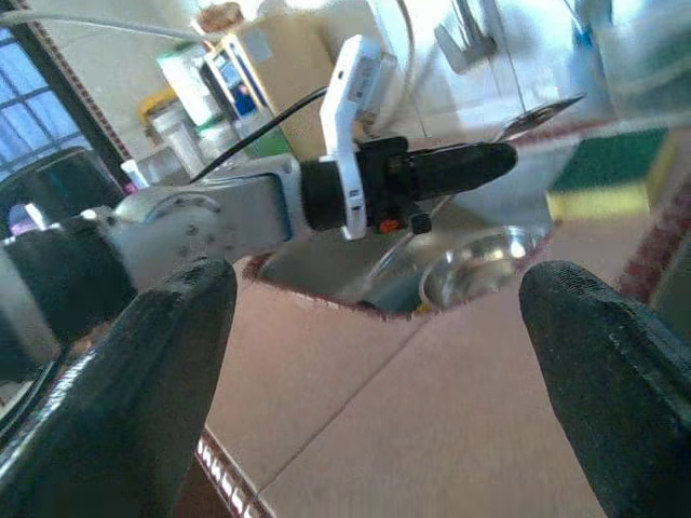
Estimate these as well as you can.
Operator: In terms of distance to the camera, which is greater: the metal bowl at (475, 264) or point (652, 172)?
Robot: The metal bowl at (475, 264).
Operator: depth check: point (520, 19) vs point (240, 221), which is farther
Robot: Point (520, 19).
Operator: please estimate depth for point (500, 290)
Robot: 29.4 centimetres.
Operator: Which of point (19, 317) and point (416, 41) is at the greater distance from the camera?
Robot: Point (416, 41).
